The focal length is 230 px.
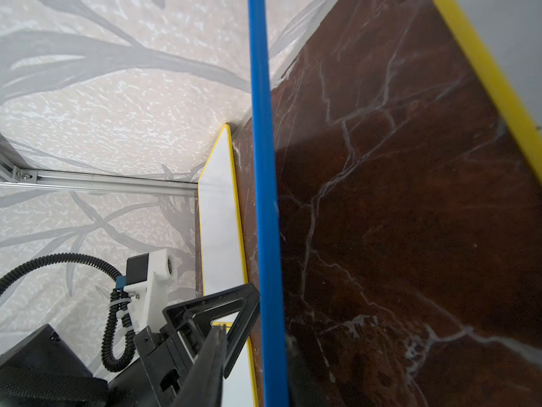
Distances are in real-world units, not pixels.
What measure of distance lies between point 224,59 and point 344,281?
26.0 centimetres

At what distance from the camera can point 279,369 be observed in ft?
0.207

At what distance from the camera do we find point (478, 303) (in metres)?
0.108

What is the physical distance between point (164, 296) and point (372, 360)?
0.197 metres

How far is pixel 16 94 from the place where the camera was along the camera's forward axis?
0.892 ft

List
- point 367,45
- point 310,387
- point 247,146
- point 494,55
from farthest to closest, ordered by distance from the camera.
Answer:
point 247,146 > point 367,45 > point 494,55 > point 310,387

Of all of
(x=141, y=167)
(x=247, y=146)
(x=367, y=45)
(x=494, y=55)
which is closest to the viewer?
(x=494, y=55)

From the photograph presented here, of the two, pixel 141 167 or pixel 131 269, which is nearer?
pixel 131 269

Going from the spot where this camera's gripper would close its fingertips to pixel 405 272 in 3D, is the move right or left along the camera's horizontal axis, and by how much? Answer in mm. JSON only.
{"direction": "right", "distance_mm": 82}

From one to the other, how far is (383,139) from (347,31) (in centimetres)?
8.6

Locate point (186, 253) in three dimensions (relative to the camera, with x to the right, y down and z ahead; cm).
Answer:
(-23.6, 13.0, 60.7)

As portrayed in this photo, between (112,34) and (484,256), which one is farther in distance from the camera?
(112,34)

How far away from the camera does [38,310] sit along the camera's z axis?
0.431 metres

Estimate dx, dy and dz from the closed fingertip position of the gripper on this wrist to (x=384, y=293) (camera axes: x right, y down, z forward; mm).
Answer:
(76, -2, 49)

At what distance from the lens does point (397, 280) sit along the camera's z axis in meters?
0.137

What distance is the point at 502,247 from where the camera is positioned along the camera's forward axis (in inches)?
4.05

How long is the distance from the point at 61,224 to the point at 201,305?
51.3 centimetres

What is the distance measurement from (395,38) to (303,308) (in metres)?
0.192

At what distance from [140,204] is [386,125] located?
59.8 cm

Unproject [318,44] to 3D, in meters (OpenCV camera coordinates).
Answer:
(0.039, -0.126, 0.202)

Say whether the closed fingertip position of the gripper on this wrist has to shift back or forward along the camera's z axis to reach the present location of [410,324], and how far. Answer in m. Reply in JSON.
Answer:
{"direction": "forward", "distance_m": 0.036}

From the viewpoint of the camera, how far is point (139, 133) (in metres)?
0.388

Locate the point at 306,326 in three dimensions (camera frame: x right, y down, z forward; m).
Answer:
(0.029, 0.097, 0.198)

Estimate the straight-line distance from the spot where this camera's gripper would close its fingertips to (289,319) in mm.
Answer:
137

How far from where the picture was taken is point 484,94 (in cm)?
10.9

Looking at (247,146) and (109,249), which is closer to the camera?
(247,146)

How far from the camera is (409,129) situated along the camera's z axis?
0.135 metres
